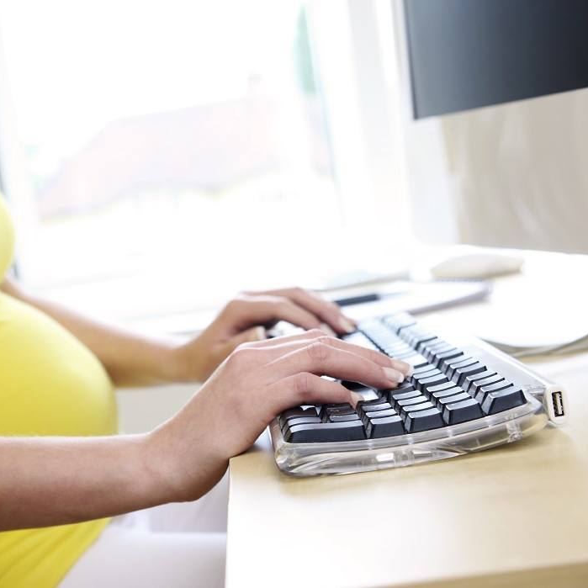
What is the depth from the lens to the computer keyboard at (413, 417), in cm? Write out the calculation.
Edges: (271, 441), (563, 392)
Actual size across the line of sight ≈ 17.1 cm
Apparent size = sqrt((563 - 271)^2 + (441 - 392)^2) = 296 px
Focal length ≈ 790 px
Distance from the camera = focal length * actual size / apparent size = 790 * 17.1 / 296 = 45.6 cm
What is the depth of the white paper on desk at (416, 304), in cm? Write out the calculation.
Edges: (342, 306), (487, 295)
Actual size across the line of sight ≈ 19.6 cm
Apparent size = sqrt((487 - 342)^2 + (306 - 295)^2) = 145 px
Distance from the camera = focal length * actual size / apparent size = 790 * 19.6 / 145 = 106.8 cm
